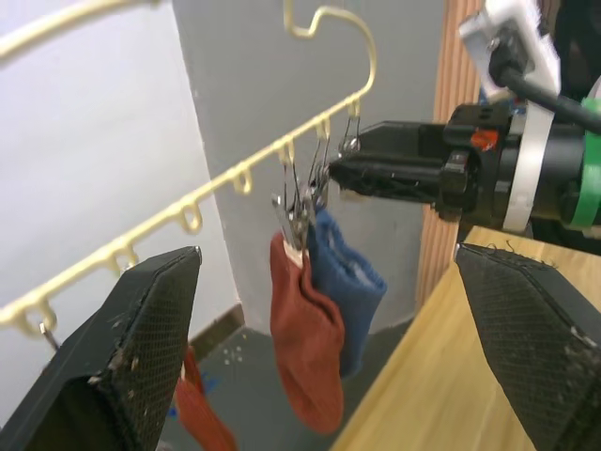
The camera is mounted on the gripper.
How far away from the viewer does the point at (565, 406) sit?
A. 0.128 m
B. 0.063 m
C. 0.031 m
B.
Now find how far the point at (477, 123) is from the point at (565, 406).
A. 0.136 m
B. 0.201 m
A.
What distance is the point at (477, 123) from the camera at?
A. 0.325 m
B. 0.629 m
C. 0.168 m
D. 0.087 m
C.
From where the camera sits, does the point at (482, 208) lie nearer than the point at (434, 322)?
A. Yes
B. No
A.
How far away does the point at (495, 328) sit from the point where this was shot?
A. 0.041 m
B. 0.085 m
C. 0.020 m
D. 0.177 m
B.
